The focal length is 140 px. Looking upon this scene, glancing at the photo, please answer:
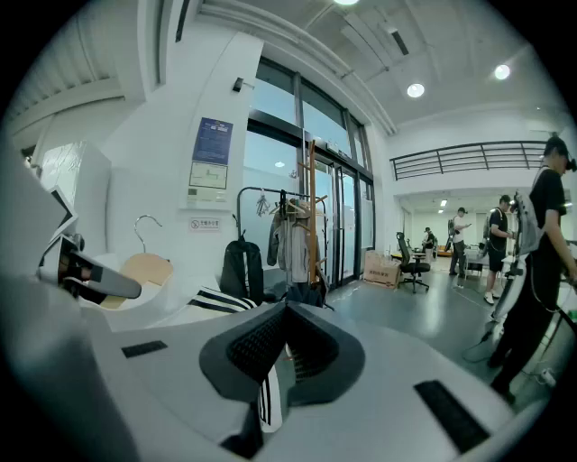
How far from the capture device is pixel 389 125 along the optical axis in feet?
10.92

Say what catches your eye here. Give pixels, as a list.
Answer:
- garment (212, 303)
- striped white strip (267, 398)

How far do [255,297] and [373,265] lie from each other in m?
2.66

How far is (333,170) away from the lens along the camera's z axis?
90.85 inches

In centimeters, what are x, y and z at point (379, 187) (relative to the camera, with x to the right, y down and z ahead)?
(252.1, -129.9, 330.1)

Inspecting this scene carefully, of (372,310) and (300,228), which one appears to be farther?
(372,310)

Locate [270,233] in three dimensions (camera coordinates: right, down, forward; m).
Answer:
(-0.236, -0.004, 1.670)

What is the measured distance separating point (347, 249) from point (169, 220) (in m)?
2.84

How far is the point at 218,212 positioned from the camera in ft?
3.39

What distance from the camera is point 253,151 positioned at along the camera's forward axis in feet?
5.05

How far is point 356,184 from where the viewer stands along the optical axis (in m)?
2.81

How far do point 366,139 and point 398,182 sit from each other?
5.770 feet

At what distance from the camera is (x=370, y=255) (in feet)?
8.90

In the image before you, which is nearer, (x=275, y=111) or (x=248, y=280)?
(x=248, y=280)

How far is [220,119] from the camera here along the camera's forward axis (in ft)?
3.11

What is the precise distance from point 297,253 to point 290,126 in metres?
1.78

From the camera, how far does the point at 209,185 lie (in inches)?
37.80

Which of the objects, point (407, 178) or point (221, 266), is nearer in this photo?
point (221, 266)
